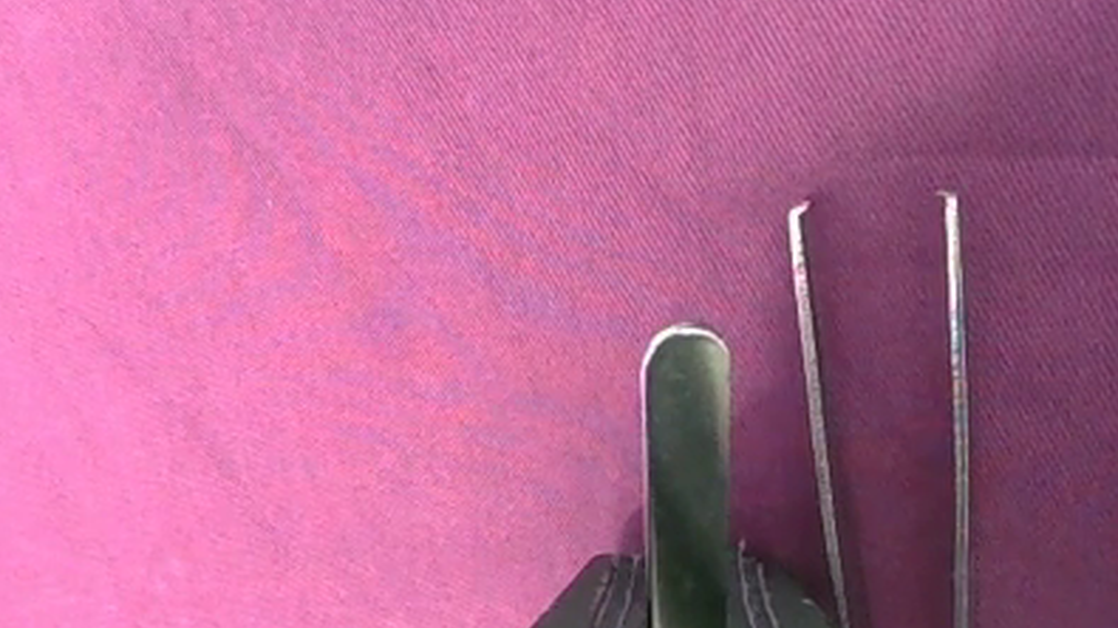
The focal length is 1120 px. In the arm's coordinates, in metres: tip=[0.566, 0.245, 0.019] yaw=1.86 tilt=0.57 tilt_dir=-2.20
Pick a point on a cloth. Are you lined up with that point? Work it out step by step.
Cloth: at (239, 270)
Spot straight below the gripper: (674, 561)
Error right in the picture ~ -0.066 m
Error up in the picture ~ 0.034 m
Picture right, in the arm's axes = (cos(yaw), sin(yaw)) = (cos(1.86), sin(1.86)) = (-0.285, 0.958)
Picture up, in the arm's axes = (-sin(yaw), cos(yaw)) = (-0.958, -0.285)
Move = error right * picture right + error up * picture up = -0.066 * (-0.285, 0.958) + 0.034 * (-0.958, -0.285) = (-0.014, -0.073) m
Target = tip + move = (0.566, 0.245) + (-0.014, -0.073) = (0.552, 0.172) m
Distance to move = sqrt((-0.014)**2 + (-0.073)**2) = 0.074 m
Lined up (within 0.02 m)? 0.074 >= 0.02, so no
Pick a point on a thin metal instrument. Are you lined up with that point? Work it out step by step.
Thin metal instrument: at (686, 360)
Spot straight below the gripper: (674, 561)
Error right in the picture ~ 0.010 m
Error up in the picture ~ 0.038 m
Picture right, in the arm's axes = (cos(yaw), sin(yaw)) = (cos(1.86), sin(1.86)) = (-0.285, 0.958)
Picture up, in the arm's axes = (-sin(yaw), cos(yaw)) = (-0.958, -0.285)
Move = error right * picture right + error up * picture up = 0.010 * (-0.285, 0.958) + 0.038 * (-0.958, -0.285) = (-0.039, -0.001) m
Target = tip + move = (0.566, 0.245) + (-0.039, -0.001) = (0.527, 0.244) m
Distance to move = sqrt((-0.039)**2 + (-0.001)**2) = 0.039 m
Lined up (within 0.02 m)? 0.039 >= 0.02, so no
